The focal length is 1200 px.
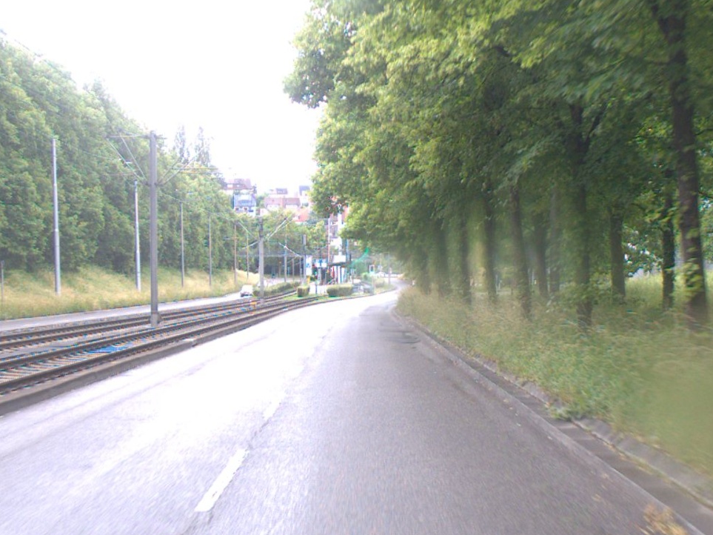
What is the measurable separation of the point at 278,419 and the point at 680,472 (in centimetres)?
585

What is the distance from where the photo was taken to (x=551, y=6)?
13.4 metres

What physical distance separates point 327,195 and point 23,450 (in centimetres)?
3582

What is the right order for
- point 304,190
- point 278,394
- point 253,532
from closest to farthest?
point 253,532, point 278,394, point 304,190

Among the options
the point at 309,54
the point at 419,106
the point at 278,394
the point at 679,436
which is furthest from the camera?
the point at 309,54

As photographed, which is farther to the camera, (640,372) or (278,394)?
(278,394)

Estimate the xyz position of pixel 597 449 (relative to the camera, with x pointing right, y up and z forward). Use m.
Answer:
(2.16, -1.55, 10.59)

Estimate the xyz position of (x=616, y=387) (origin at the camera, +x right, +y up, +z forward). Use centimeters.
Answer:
(240, -106, 1095)

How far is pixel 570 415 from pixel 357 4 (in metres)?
4.79

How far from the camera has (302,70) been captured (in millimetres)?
23866

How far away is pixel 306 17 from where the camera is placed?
20.6m

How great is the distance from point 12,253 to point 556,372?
60676mm

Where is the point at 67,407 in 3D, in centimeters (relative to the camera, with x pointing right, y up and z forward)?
(-364, -168, 1520)

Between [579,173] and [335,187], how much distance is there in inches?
1103

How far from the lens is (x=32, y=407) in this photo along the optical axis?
14962 millimetres

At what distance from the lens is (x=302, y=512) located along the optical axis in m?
8.25

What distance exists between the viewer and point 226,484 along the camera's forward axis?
927 centimetres

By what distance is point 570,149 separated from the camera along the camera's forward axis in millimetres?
18984

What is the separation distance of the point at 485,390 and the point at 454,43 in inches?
193

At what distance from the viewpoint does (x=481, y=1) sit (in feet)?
47.0

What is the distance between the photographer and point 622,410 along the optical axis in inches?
444

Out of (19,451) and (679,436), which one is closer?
(679,436)

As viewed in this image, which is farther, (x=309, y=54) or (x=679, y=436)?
(x=309, y=54)
